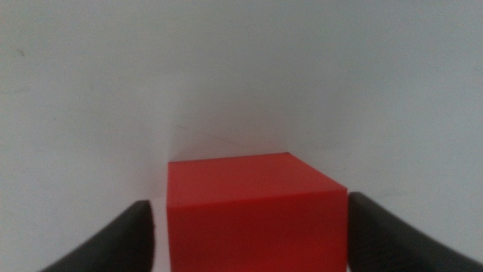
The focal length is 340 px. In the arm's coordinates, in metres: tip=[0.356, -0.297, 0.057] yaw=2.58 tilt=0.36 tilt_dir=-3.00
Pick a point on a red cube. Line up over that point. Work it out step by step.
Red cube: pixel (256, 211)
Going straight down, the gripper lands at: (252, 225)
Gap right in the picture ≈ -0.004 m
Gap up in the picture ≈ 0.013 m
Picture right, in the arm's axes = (cos(yaw), sin(yaw)) = (cos(2.58), sin(2.58)) = (-0.846, 0.533)
Picture up, in the arm's axes = (-sin(yaw), cos(yaw)) = (-0.533, -0.846)
Move = gap right · picture right + gap up · picture up = -0.004 · (-0.846, 0.533) + 0.013 · (-0.533, -0.846) = (-0.004, -0.013) m
New position = tip + move = (0.356, -0.297) + (-0.004, -0.013) = (0.352, -0.310) m
Length of the move = √((-0.004)² + (-0.013)²) = 0.014 m
Lined up to begin with (within 0.02 m)? 0.014 < 0.02, so yes
